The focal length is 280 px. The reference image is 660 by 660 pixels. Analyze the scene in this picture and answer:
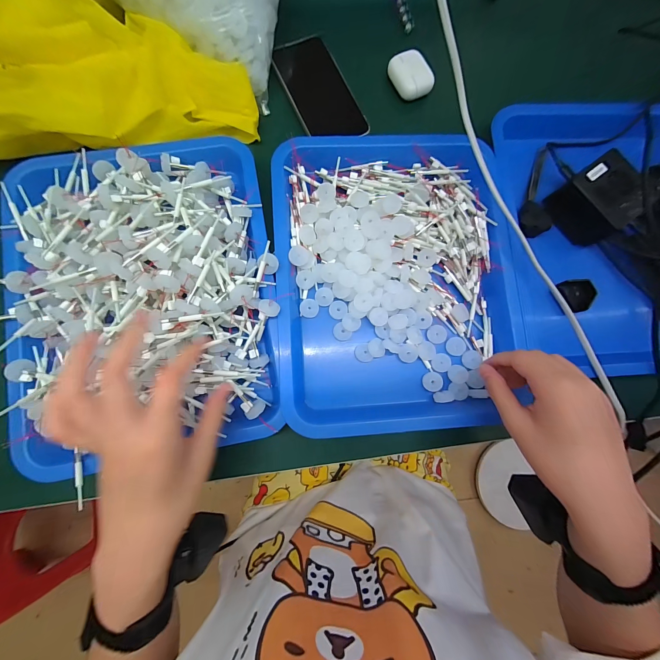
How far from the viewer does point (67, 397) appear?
7.02 inches

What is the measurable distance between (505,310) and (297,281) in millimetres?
231

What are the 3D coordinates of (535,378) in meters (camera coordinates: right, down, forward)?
(0.162, 0.038, 0.222)

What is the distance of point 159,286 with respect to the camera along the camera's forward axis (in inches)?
9.88

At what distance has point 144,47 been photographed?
286 millimetres

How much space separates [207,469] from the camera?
0.215 meters

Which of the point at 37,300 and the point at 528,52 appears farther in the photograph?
the point at 528,52

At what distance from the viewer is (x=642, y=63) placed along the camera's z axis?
420 millimetres

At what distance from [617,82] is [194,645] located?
90.1 cm

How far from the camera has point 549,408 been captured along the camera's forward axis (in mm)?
209

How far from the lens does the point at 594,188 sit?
0.306 meters

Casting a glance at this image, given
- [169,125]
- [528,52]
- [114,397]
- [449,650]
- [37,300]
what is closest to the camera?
[114,397]

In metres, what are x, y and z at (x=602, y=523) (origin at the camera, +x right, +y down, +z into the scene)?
(0.184, 0.131, 0.191)

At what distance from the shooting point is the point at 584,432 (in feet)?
0.636

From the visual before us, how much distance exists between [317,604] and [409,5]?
27.80 inches

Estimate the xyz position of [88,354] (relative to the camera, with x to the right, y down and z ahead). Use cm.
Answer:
(-16.5, 1.7, 19.4)

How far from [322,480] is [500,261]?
39.9 cm

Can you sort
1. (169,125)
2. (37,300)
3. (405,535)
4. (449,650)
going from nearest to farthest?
1. (449,650)
2. (37,300)
3. (169,125)
4. (405,535)

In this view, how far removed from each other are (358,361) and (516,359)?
0.489ft

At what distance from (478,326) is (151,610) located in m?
0.385

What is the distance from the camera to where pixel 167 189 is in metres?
0.274

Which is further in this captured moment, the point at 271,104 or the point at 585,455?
the point at 271,104

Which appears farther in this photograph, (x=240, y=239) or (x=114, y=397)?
(x=240, y=239)
